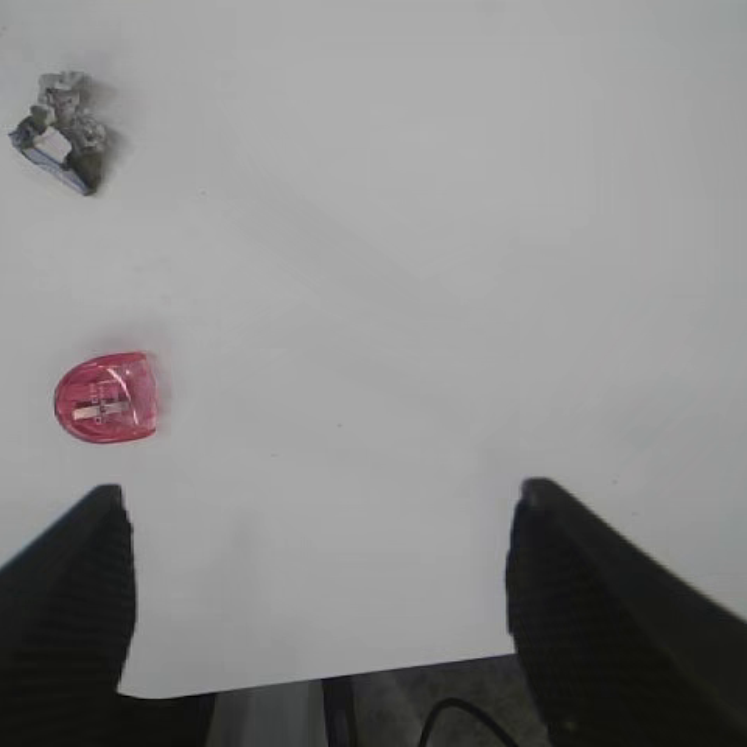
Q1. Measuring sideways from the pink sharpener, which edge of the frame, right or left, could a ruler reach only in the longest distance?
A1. right

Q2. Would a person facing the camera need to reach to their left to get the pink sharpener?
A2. no

